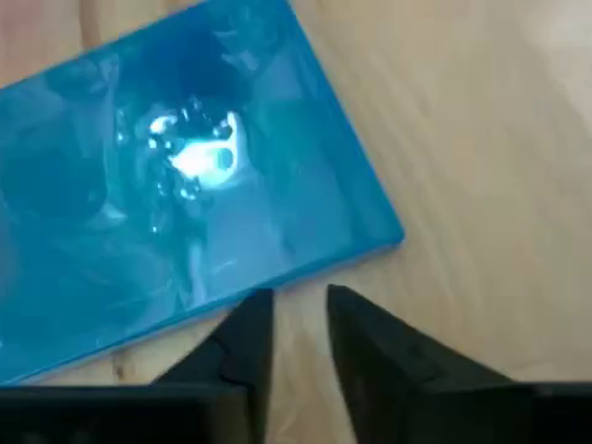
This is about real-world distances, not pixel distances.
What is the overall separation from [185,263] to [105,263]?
1.35 inches

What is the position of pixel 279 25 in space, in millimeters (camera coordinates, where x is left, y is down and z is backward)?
(7, -85, -172)

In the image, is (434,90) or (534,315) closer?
(534,315)

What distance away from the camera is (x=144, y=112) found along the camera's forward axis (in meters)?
0.164

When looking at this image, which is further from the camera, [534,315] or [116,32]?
[116,32]

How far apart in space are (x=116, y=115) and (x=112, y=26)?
0.070m

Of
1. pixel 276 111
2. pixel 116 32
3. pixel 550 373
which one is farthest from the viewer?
pixel 116 32

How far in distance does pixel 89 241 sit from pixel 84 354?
1.67 inches

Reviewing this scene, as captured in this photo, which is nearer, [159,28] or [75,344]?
[75,344]

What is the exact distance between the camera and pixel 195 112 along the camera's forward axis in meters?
0.162

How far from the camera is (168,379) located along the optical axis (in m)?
0.059

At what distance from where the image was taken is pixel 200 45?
0.173 m

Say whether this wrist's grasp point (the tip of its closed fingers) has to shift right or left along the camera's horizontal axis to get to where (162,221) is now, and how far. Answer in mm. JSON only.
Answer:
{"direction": "left", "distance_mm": 51}

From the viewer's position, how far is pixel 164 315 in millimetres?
138

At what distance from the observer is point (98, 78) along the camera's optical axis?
173 millimetres

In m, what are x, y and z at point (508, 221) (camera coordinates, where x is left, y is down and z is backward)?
(-0.075, 0.000, -0.147)

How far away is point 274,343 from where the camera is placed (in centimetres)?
14.0

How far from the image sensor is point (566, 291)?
0.138 metres

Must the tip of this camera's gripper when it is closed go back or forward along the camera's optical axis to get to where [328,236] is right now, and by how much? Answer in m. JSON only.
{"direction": "forward", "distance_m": 0.031}

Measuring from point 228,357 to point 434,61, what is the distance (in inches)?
6.14

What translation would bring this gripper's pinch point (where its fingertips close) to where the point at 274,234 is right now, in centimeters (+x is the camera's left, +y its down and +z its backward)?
(0.8, -1.5, -3.2)

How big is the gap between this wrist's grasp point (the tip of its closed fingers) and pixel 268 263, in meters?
0.031

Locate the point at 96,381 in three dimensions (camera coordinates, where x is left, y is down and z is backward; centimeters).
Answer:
(7.4, 6.0, -14.1)

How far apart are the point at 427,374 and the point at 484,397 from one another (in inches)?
0.71

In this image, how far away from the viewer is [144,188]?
0.153 m

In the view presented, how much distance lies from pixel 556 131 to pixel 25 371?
218mm

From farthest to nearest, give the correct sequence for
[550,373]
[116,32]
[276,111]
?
[116,32]
[276,111]
[550,373]
